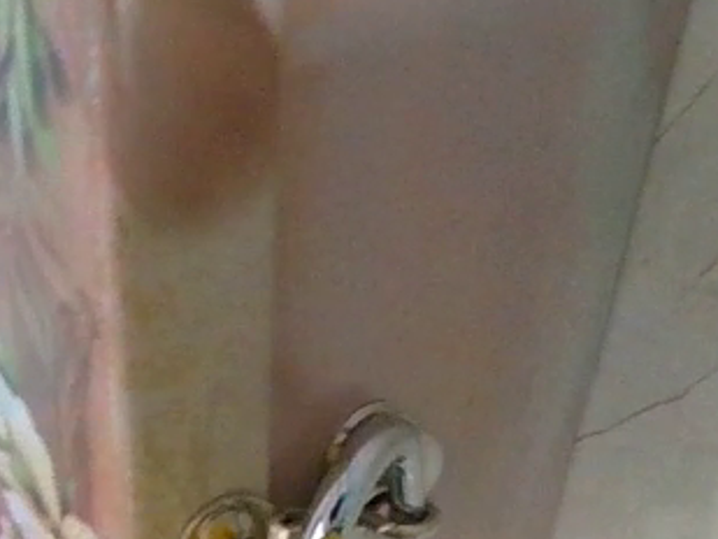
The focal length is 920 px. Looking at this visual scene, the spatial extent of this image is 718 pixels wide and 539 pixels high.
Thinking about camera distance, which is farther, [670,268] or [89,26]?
[670,268]

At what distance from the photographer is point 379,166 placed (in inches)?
3.23

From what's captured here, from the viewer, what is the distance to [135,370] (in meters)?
0.072

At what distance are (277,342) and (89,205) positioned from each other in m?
0.022

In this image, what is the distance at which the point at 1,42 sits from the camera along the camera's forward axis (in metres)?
0.070

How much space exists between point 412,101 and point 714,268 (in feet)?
0.209

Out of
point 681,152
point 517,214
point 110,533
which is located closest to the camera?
point 110,533

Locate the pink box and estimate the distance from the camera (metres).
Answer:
(472, 140), 0.092 metres

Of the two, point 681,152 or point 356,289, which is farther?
point 681,152

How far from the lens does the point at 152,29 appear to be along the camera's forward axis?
2.42 inches

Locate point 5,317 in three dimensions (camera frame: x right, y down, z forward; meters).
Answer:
(-0.033, 0.005, 0.085)

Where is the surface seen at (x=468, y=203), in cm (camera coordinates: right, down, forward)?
(1.1, -0.7, 9.5)

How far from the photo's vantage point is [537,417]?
13.4cm

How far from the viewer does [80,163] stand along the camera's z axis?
2.61 inches

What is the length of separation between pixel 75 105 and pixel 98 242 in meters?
0.010

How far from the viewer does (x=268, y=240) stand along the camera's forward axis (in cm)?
7.6

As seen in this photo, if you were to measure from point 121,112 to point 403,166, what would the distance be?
0.097 feet

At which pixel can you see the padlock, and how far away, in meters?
(324, 528), 0.085 meters

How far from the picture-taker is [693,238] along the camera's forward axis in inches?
5.01
